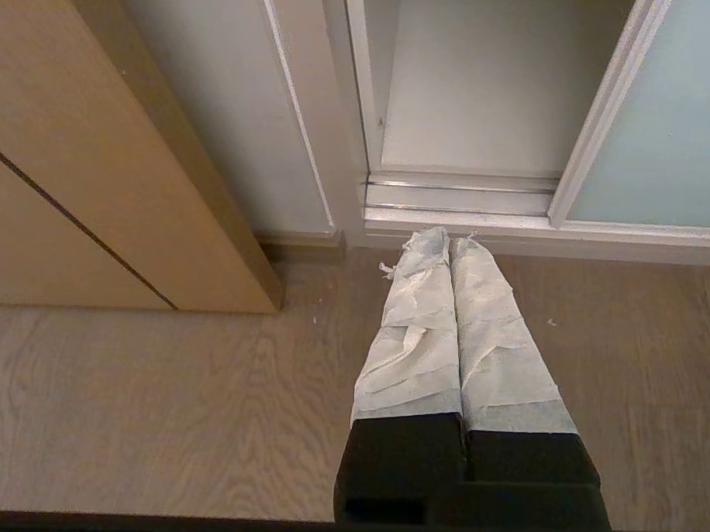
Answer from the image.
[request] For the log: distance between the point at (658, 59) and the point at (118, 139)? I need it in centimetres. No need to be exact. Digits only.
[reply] 49
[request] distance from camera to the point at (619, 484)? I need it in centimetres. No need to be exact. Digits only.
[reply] 62
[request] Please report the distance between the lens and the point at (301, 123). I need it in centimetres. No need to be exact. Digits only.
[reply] 56
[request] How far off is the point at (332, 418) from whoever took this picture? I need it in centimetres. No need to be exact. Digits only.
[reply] 70
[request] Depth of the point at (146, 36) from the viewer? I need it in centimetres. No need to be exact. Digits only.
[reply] 46
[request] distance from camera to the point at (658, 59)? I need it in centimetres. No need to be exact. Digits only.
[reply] 45
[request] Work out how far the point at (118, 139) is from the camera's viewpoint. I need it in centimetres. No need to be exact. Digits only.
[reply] 41
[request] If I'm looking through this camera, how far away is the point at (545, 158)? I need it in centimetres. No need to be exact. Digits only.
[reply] 77
